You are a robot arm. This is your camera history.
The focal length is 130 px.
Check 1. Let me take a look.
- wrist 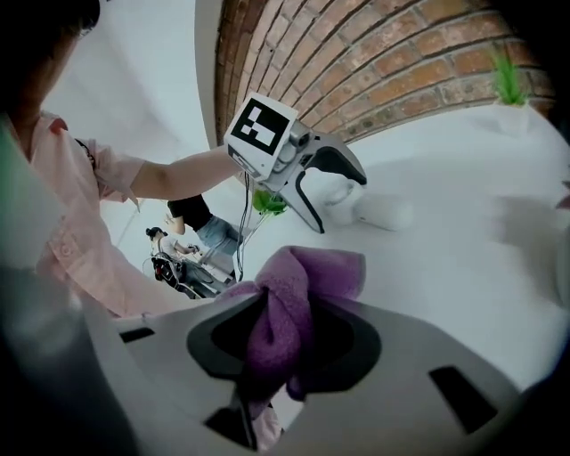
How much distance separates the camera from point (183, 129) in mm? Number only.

1118

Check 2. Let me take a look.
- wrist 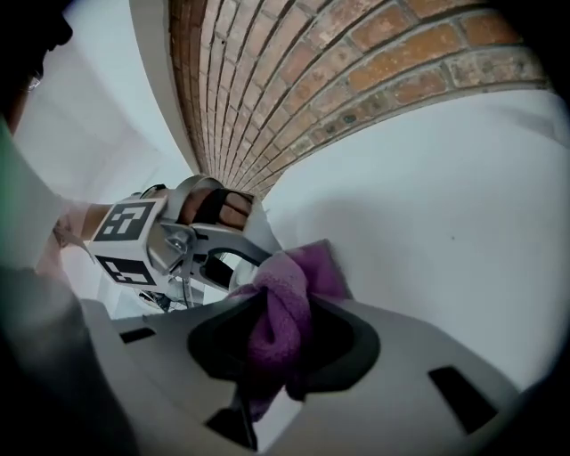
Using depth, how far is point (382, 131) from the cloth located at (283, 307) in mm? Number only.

315

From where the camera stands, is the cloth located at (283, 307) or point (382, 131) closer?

cloth located at (283, 307)

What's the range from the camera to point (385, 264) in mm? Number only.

88

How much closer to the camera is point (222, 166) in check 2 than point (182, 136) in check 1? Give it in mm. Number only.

380

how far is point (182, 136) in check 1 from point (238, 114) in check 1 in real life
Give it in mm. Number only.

2283

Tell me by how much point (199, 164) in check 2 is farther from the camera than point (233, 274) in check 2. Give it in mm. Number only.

1298

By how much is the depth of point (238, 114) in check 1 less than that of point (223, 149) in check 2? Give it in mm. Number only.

639

